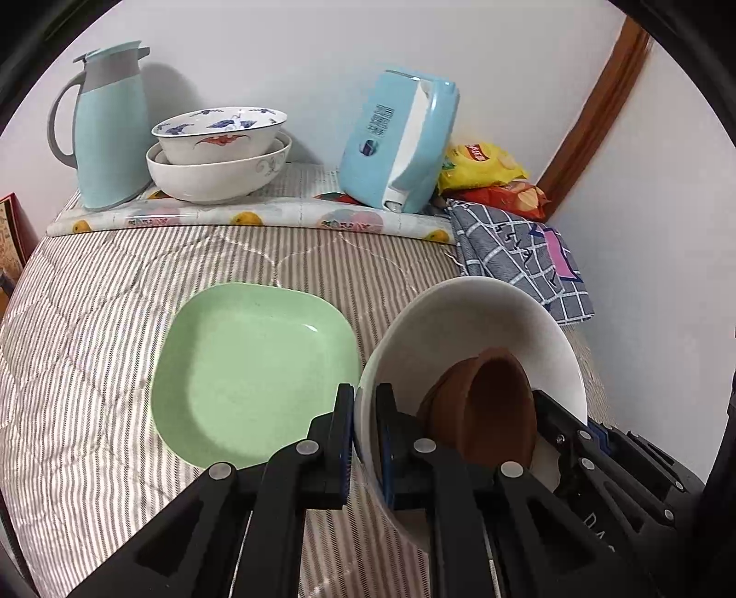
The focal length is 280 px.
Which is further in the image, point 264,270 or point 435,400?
point 264,270

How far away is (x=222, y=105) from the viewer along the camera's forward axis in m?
0.302

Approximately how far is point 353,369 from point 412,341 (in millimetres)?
91

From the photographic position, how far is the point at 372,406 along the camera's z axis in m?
0.095

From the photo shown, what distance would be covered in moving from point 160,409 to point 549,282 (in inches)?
19.36

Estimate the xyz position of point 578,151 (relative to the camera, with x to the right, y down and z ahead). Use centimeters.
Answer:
(48.8, -38.3, 41.3)

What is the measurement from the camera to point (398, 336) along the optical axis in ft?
0.348

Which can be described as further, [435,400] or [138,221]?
[138,221]

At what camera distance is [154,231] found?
0.851ft

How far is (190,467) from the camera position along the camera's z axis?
0.157m

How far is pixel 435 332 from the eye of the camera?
0.126 m

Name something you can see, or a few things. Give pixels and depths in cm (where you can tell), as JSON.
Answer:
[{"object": "striped quilted cloth", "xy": [92, 321]}, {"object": "round white ceramic bowl", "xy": [484, 318], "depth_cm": 13.3}, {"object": "pale green square plate", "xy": [248, 373], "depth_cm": 20.1}, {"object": "brown bowl", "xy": [487, 410], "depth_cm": 12.5}]

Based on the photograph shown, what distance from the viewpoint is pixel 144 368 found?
0.183 metres

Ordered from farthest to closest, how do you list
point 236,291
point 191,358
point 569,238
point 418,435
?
point 569,238 > point 236,291 > point 191,358 > point 418,435

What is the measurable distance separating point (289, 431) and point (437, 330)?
0.428ft

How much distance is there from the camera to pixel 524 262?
361 mm

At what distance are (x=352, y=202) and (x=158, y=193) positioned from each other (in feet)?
0.943

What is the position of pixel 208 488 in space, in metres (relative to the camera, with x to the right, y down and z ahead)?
(-0.040, 0.044, 0.056)
